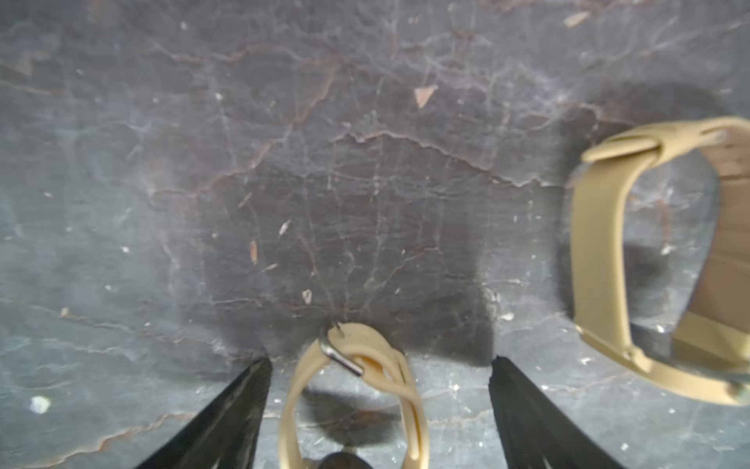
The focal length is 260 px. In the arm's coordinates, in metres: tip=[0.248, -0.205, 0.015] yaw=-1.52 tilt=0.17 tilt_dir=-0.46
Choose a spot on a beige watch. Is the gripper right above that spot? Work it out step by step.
Beige watch: at (294, 390)
Going straight down, the gripper lands at: (377, 365)
Offset right in the image ≈ -0.028 m
Offset up in the image ≈ 0.006 m (measured in the arm's xy plane; from this camera angle, the point appears below the landing spot)
Image right, in the arm's axes = (cos(yaw), sin(yaw)) = (cos(-1.52), sin(-1.52)) = (0.051, -0.999)
Image up, in the arm's axes = (-sin(yaw), cos(yaw)) = (0.999, 0.051)
Move = offset right × image right + offset up × image up = -0.028 × (0.051, -0.999) + 0.006 × (0.999, 0.051) = (0.005, 0.028) m
Goal = tip + move = (0.248, -0.205) + (0.005, 0.028) = (0.253, -0.177) m
Distance to move = √(0.005² + 0.028²) = 0.028 m
Lined up (within 0.02 m)? 0.028 ≥ 0.02, so no
